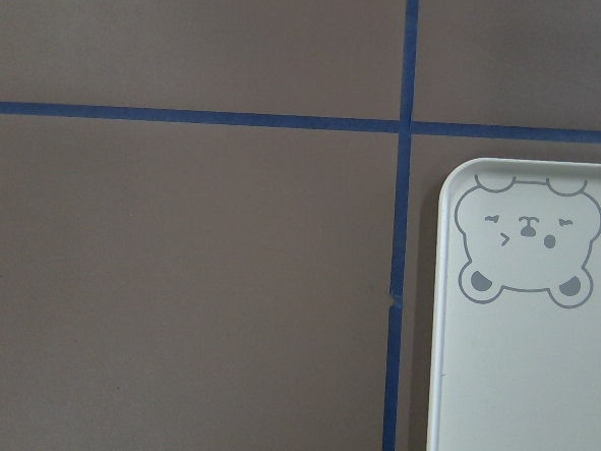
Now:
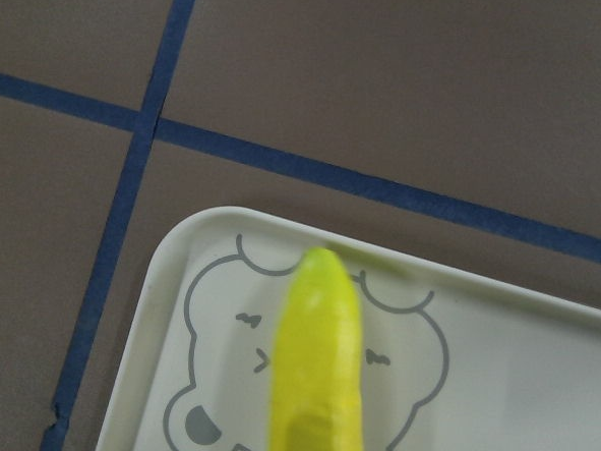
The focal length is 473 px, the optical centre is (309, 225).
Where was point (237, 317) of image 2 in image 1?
[485, 218]
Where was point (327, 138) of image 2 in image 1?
[510, 112]
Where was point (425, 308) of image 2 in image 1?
[584, 190]
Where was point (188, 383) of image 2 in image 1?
[467, 260]
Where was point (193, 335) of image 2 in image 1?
[463, 234]
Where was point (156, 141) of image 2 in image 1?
[412, 134]
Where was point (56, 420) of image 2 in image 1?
[394, 301]
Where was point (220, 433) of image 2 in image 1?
[491, 282]
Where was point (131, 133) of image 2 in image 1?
[397, 134]
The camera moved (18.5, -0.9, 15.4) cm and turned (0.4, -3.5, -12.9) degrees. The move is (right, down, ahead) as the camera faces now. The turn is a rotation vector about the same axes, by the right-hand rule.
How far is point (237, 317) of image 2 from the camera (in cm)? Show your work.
Match in image 1: (485, 218)
Lens distortion: small
Corrected for the turn = (485, 218) rotated by (-0.4, 3.5, 12.9) degrees = (515, 265)
Disparity in x = 515 - 237 = 278 px
Pixels from centre = 515 - 309 = 206 px
Depth = (focal length * move right - pixels from centre * move ahead) / disparity = (473 * 18.5 - 206 * 15.4) / 278 = (8750.5 - 3172.4) / 278 = 5578.1 / 278 = 20.1 cm
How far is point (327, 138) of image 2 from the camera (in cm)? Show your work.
Match in image 1: (510, 112)
Lens distortion: small
Corrected for the turn = (510, 112) rotated by (-0.4, 3.5, 12.9) degrees = (565, 164)
Disparity in x = 565 - 327 = 238 px
Pixels from centre = 565 - 309 = 256 px
Depth = (focal length * move right - pixels from centre * move ahead) / disparity = (473 * 18.5 - 256 * 15.4) / 238 = (8750.5 - 3942.4) / 238 = 4808.1 / 238 = 20.2 cm
